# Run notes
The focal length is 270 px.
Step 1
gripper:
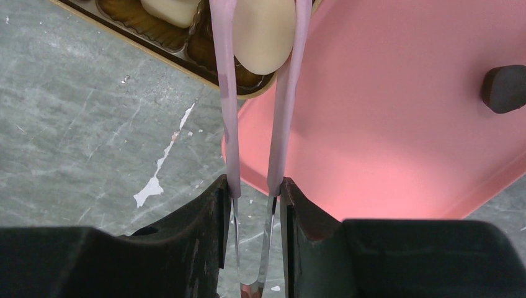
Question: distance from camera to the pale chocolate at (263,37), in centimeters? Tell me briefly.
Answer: It's about 10.2 cm away.

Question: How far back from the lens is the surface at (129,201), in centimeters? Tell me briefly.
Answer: About 23.9 cm from the camera.

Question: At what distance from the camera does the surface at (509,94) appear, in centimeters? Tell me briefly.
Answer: Somewhere near 18.5 cm.

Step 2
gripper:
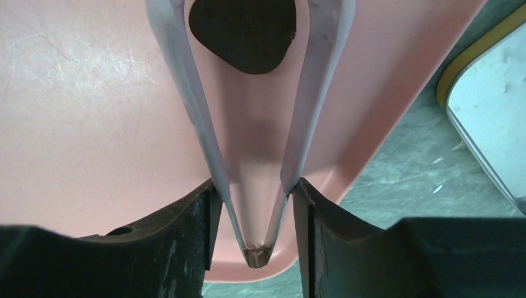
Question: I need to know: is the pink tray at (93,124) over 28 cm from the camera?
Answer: no

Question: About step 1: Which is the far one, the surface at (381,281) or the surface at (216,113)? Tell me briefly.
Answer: I think the surface at (216,113).

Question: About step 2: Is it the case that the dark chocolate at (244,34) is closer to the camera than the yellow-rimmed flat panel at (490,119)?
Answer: yes

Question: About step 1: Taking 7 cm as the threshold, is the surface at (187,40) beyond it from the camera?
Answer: yes

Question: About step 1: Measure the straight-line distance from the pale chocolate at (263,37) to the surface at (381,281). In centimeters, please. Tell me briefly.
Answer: My estimate is 9.2 cm.

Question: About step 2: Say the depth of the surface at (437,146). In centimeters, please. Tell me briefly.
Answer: It's roughly 16.5 cm from the lens.

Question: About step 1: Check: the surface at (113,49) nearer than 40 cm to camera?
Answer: yes

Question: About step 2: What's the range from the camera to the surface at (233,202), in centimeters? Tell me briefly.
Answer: Depth: 16.3 cm.

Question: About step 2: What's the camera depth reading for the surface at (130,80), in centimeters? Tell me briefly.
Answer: Around 10.9 cm.

